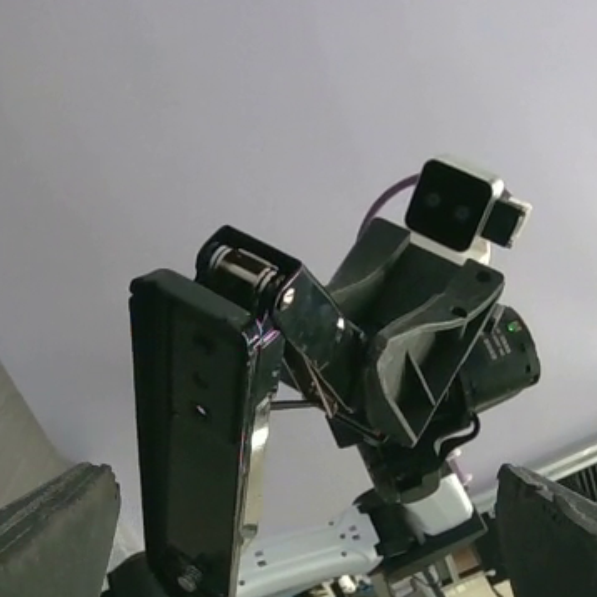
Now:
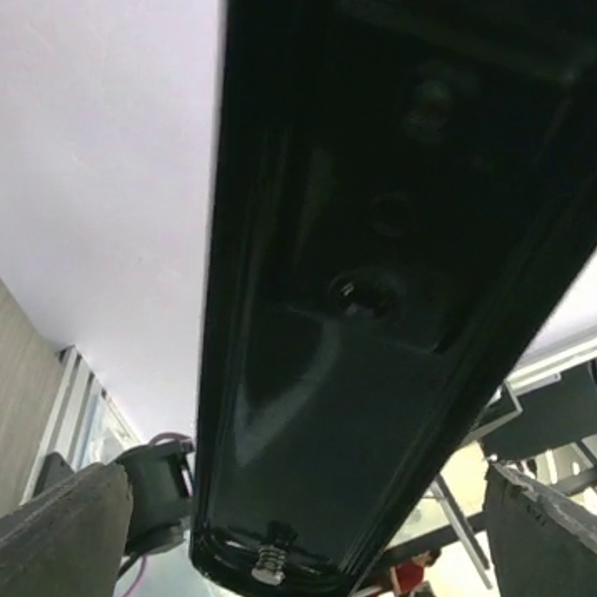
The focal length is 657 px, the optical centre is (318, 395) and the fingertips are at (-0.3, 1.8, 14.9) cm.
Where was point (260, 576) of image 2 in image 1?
[183, 583]
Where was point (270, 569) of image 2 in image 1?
[189, 579]
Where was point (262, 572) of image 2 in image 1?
[184, 580]
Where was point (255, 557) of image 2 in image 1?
[184, 571]
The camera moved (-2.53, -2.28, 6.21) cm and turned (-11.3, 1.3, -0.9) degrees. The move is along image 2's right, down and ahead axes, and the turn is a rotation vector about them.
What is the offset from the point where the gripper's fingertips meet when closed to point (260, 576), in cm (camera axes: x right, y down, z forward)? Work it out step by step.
In image 1: (183, 583)
Lens distortion: small
Without the rotation = (183, 583) rotated by (11.3, -1.3, 0.9) degrees = (171, 447)
Parallax in y = 447 − 576 = -129 px
Pixels from centre = 447 − 395 = 52 px
Depth = (focal length × move down − pixels from centre × move ahead) / parallax = (657 × (-2.28) − 52 × 6.21) / (-129) = (-1497.96 − 322.92) / (-129) = -1820.88 / (-129) = 14.1 cm
Right of the camera = (x − centre x) × depth / focal length = (260 − 318) × 14.1 / 657 = -1.2 cm
Down from the camera = (y − centre y) × depth / focal length = (576 − 395) × 14.1 / 657 = 3.9 cm
From the fingertips = (right, down, depth) − fingertips = (-1.2, 3.9, 14.1) − (-0.3, 1.8, 14.9) = (-0.9, 2.1, -0.8) cm
Between the fingers? yes
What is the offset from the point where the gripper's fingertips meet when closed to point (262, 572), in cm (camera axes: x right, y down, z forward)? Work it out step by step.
In image 1: (184, 580)
Lens distortion: small
Without the rotation = (184, 580) rotated by (11.3, -1.3, 0.9) degrees = (171, 444)
Parallax in y = 444 − 572 = -128 px
Pixels from centre = 444 − 395 = 49 px
Depth = (focal length × move down − pixels from centre × move ahead) / parallax = (657 × (-2.28) − 49 × 6.21) / (-128) = (-1497.96 − 304.29) / (-128) = -1802.25 / (-128) = 14.1 cm
Right of the camera = (x − centre x) × depth / focal length = (262 − 318) × 14.1 / 657 = -1.2 cm
Down from the camera = (y − centre y) × depth / focal length = (572 − 395) × 14.1 / 657 = 3.8 cm
From the fingertips = (right, down, depth) − fingertips = (-1.2, 3.8, 14.1) − (-0.3, 1.8, 14.9) = (-0.9, 2.0, -0.8) cm
Between the fingers? yes
